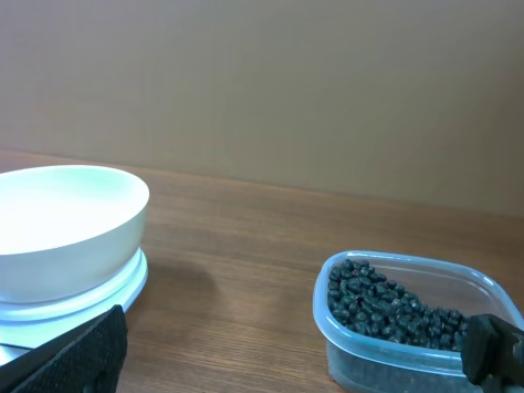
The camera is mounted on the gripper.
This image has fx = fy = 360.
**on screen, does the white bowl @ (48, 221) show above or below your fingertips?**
Above

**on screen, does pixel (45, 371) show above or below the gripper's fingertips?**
Below

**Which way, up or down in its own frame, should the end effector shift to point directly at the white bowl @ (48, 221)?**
Down

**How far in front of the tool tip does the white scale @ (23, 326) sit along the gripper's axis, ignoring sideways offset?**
~14.1 centimeters

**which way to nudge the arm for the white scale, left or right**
Left

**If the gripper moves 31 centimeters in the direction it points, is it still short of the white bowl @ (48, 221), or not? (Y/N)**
N

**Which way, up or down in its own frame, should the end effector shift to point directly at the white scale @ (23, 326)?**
Down

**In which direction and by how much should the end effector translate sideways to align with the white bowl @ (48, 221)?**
Left 26.4 centimeters

